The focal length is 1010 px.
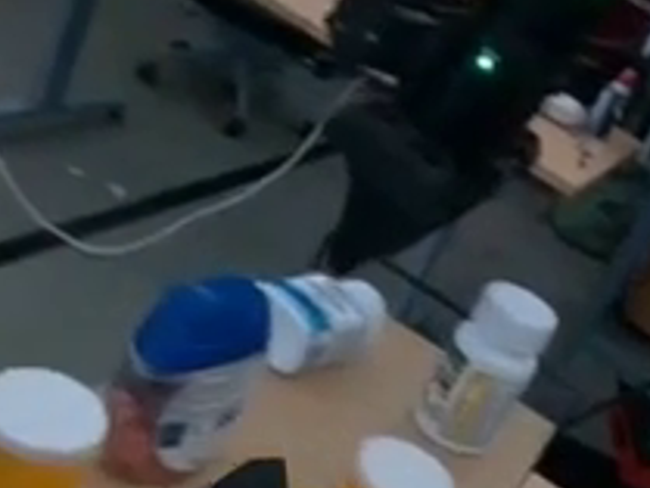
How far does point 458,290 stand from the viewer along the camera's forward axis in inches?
122.82

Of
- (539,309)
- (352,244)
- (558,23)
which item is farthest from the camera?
(539,309)

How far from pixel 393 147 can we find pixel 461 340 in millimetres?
152

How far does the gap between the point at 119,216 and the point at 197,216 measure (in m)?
0.27

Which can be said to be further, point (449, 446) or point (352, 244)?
point (449, 446)

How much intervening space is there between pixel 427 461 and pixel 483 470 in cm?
14.8

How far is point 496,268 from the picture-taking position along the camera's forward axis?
133.10 inches

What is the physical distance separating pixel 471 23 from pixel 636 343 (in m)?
2.16

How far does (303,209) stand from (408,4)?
287.2 centimetres

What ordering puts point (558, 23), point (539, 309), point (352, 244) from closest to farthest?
point (558, 23) < point (352, 244) < point (539, 309)

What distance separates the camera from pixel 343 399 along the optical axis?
569 mm

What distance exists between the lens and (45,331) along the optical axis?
2.23m

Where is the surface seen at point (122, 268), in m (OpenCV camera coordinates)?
(-0.498, 0.067, 2.587)

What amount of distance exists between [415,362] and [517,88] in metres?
0.22

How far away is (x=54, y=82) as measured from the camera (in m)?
3.03

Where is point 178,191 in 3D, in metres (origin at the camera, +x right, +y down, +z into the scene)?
(-0.425, -0.151, 3.082)

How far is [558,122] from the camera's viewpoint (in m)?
2.39

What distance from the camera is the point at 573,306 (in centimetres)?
339.7

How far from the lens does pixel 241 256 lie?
9.545 ft

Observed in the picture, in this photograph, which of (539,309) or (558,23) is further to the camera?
(539,309)

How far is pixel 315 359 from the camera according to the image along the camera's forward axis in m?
0.57

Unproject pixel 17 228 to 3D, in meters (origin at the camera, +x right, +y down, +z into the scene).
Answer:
(-0.740, -0.032, 2.538)
